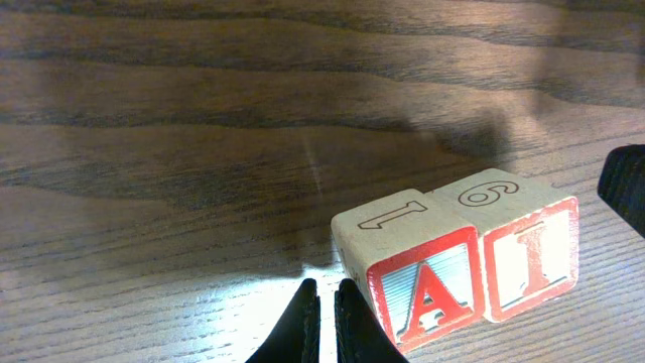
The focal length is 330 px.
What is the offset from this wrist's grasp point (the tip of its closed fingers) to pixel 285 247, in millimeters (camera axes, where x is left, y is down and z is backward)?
(11, -14, -4)

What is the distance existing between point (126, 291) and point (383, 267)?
71 millimetres

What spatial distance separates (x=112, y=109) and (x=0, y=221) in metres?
0.038

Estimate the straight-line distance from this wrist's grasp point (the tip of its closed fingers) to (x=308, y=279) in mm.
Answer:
6

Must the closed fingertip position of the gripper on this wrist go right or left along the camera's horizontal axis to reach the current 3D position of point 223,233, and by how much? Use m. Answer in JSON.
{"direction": "left", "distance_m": 0.028}

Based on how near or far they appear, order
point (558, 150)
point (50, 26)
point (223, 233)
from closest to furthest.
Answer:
point (50, 26)
point (223, 233)
point (558, 150)

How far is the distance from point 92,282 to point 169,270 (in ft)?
0.065

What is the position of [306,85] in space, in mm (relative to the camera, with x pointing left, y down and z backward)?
(5, -26, -88)

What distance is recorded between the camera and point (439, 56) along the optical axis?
9.5 centimetres

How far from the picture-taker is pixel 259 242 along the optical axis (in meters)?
0.097

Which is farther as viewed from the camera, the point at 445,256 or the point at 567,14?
the point at 567,14

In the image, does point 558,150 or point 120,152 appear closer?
point 120,152

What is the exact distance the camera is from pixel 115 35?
0.074 metres

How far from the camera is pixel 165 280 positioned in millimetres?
93

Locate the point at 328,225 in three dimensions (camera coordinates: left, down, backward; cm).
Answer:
(-0.1, 1.3, -10.1)

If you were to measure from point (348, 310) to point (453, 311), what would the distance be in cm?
2.9

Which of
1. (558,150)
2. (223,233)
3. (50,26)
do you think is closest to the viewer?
(50,26)

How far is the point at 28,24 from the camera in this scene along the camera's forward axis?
0.070m

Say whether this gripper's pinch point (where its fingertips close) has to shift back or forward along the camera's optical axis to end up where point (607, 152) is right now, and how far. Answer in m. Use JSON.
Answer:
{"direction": "forward", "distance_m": 0.028}

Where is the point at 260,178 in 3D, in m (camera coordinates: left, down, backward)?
(0.018, -0.001, -0.092)

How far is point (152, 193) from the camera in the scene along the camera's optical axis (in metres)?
0.085

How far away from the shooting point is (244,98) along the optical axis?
85 millimetres

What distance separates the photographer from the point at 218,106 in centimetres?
8.4

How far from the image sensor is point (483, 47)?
9.8 centimetres

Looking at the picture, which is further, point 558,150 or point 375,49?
point 558,150

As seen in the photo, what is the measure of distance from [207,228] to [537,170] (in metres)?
0.113
